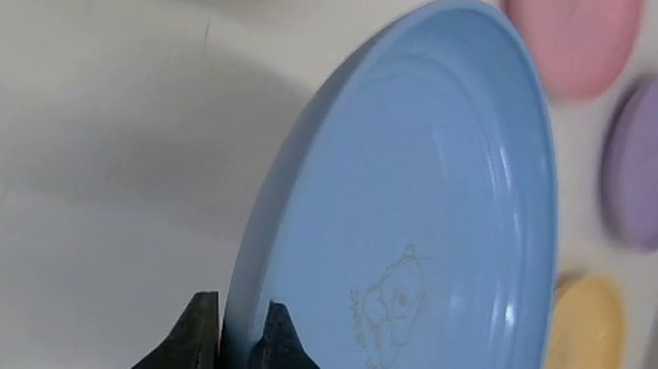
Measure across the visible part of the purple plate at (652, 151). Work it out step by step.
True span ≈ 19.6 cm
Edge pixels: (647, 248), (655, 77)
Span in the image = √((655 − 647)² + (248 − 77)²) = 171 px
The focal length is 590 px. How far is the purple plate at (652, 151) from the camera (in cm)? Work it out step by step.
Depth = focal length × true span ÷ span in the image = 590 × 19.6 ÷ 171 = 67.6 cm
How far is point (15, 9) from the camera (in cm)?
26.2
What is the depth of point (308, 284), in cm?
16.3
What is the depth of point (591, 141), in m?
0.58
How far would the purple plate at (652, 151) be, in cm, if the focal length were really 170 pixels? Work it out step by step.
Depth = focal length × true span ÷ span in the image = 170 × 19.6 ÷ 171 = 19.5 cm
